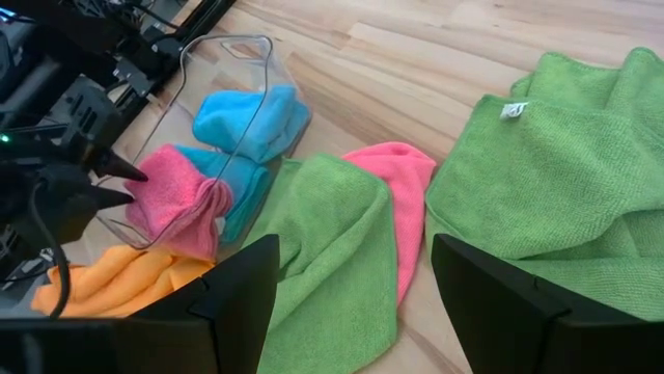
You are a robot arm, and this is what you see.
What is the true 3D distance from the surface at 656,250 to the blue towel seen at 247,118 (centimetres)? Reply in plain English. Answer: Straight-line distance, the surface at 656,250 to the blue towel seen at 247,118: 38.1 cm.
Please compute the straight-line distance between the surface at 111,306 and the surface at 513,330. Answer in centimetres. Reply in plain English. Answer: distance from the surface at 111,306 to the surface at 513,330 is roughly 49.4 cm
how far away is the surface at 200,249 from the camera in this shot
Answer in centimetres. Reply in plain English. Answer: Seen from the camera, the surface at 200,249 lies at a depth of 34.6 cm.
